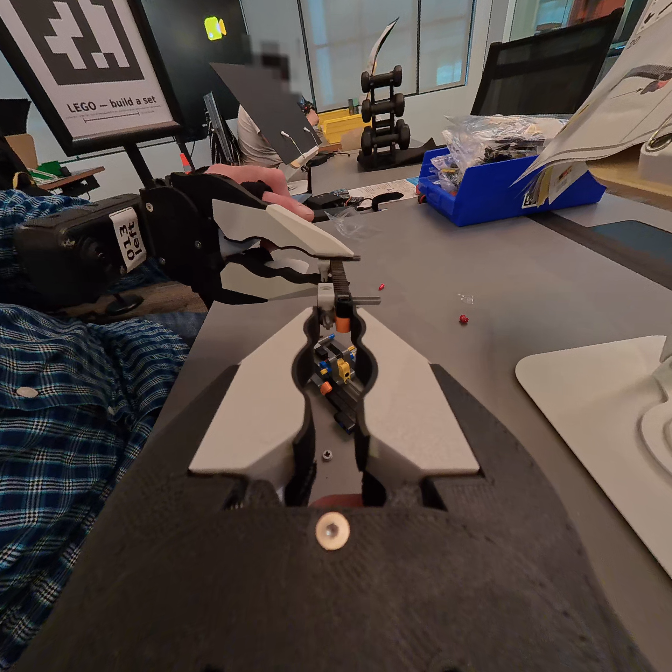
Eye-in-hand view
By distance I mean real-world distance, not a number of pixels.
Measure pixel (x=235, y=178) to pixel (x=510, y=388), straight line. About 293 mm
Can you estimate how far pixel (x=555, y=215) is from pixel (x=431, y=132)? About 4991 mm
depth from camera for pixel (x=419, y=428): About 72 mm
